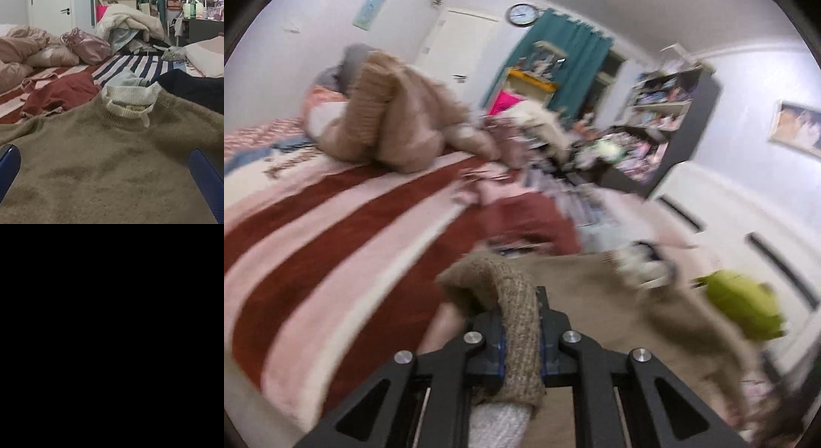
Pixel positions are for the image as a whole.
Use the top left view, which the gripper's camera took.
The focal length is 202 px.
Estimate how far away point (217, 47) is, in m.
1.020
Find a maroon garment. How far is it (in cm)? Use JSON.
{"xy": [61, 92], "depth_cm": 58.7}
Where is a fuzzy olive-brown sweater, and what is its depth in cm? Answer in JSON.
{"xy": [95, 168], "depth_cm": 35.2}
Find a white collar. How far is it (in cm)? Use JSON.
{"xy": [128, 101], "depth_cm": 45.5}
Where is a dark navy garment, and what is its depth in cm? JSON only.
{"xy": [203, 90], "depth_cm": 45.3}
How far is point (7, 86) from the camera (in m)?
0.820
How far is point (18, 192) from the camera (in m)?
0.278
